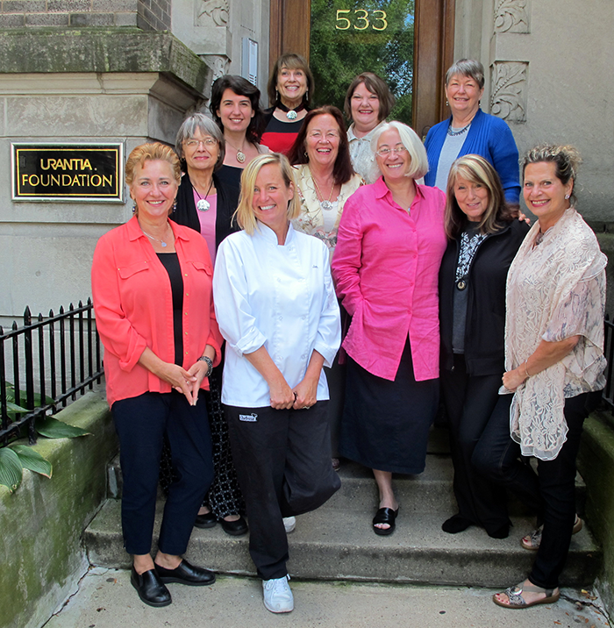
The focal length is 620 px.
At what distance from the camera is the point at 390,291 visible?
3229 millimetres

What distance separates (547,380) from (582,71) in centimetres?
330

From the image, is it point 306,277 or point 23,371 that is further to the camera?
point 23,371

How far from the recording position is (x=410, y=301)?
10.5 ft

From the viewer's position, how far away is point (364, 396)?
343cm

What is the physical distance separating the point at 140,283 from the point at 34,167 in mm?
1973

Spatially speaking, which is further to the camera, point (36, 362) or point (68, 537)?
point (36, 362)

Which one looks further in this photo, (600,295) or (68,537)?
(68,537)

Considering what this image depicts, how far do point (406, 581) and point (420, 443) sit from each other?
2.35 ft

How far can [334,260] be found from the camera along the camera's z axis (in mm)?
3355

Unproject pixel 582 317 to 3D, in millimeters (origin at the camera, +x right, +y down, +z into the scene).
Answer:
(1192, 13, 2686)

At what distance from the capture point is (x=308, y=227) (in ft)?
11.6

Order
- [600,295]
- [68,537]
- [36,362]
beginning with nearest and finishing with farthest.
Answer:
[600,295] < [68,537] < [36,362]

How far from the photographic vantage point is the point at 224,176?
3686 mm

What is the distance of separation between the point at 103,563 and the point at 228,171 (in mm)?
2328

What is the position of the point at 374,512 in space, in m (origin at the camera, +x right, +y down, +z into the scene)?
(0.39, 1.14, 3.58)

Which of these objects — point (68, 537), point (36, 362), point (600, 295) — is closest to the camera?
point (600, 295)

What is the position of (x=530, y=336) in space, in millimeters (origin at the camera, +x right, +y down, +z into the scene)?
(1027, 103, 2859)

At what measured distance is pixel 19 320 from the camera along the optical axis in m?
4.50

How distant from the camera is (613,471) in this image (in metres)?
3.12

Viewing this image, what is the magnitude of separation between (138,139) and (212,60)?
1271mm

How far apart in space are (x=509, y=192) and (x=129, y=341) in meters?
2.37

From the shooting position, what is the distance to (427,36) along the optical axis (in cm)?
558
